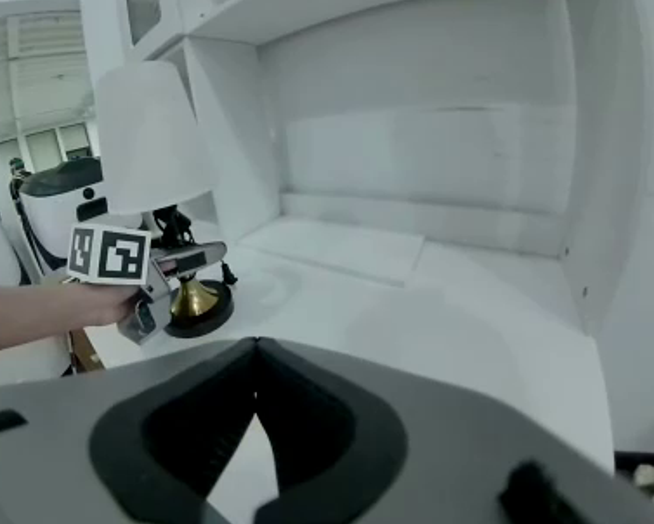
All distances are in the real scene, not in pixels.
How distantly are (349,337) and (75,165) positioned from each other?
128.9cm

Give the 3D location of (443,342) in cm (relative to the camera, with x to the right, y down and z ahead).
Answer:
(15.9, 11.1, 36.2)

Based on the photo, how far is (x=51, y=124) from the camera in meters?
2.19

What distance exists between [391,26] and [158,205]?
563 millimetres

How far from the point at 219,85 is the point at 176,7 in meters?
0.20

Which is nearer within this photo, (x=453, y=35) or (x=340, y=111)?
(x=453, y=35)

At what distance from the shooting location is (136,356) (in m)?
0.32

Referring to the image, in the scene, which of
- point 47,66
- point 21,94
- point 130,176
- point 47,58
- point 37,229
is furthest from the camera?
point 21,94

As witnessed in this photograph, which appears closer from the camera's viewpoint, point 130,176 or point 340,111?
point 130,176

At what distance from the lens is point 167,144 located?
0.756 ft

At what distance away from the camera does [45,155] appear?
2.38 metres

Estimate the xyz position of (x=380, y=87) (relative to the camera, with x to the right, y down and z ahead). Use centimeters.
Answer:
(13.4, -36.5, 49.8)

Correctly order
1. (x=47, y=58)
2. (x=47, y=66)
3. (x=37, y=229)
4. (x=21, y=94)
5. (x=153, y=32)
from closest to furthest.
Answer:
(x=153, y=32) → (x=37, y=229) → (x=47, y=58) → (x=47, y=66) → (x=21, y=94)

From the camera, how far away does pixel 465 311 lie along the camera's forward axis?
0.41m

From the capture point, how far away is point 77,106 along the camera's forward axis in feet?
7.79

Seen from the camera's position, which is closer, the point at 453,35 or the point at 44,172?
the point at 453,35

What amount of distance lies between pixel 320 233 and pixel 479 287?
0.36 metres

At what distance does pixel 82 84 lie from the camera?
2.15 metres

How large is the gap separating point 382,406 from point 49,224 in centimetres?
134.4

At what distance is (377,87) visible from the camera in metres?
0.50

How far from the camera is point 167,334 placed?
14.52 inches

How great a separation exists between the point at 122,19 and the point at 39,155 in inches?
174.58

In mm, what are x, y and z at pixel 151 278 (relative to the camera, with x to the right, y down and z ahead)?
(-203, 27, 267)
